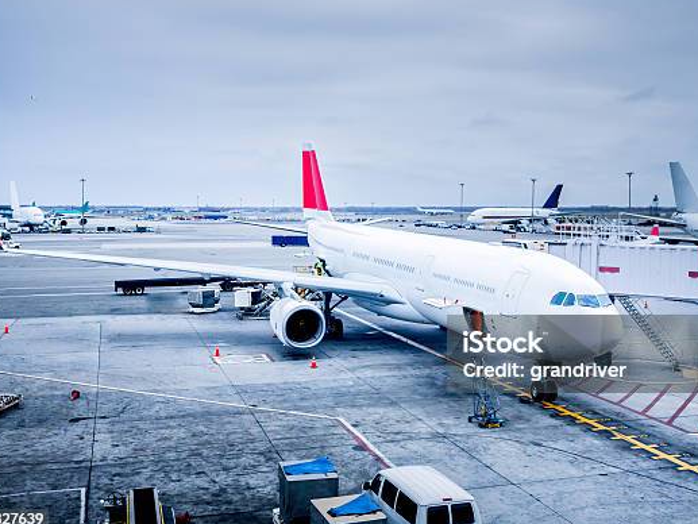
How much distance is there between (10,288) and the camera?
179ft

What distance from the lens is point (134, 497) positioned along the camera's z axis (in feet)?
45.7

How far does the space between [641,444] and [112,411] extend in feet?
49.1

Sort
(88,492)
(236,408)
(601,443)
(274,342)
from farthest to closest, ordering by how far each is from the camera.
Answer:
(274,342) > (236,408) > (601,443) > (88,492)

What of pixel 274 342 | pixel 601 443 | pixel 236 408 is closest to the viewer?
pixel 601 443

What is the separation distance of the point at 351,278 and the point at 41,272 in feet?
137

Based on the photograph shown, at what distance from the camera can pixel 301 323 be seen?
3067 centimetres

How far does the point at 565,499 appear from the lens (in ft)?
51.4

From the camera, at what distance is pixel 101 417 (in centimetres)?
2174

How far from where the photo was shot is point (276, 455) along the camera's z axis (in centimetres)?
1839

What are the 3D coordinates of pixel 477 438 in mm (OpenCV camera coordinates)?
(3381, 4646, 19621)

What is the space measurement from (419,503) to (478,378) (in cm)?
1336

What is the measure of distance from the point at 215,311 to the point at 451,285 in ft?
67.2

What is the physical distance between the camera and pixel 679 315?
1655 inches

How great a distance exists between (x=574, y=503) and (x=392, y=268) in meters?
17.2

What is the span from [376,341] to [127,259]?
12.8 m

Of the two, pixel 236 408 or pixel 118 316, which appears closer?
pixel 236 408

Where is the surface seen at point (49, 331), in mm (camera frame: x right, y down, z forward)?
(-14451, 3357, 36570)

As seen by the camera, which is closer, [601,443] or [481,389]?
[601,443]

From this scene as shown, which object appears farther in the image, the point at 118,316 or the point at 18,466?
the point at 118,316

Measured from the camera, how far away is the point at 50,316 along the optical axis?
41.4 metres

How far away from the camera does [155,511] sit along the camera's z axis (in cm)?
1330

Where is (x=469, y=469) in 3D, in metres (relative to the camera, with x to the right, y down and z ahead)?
(2.80, 4.83, 17.36)
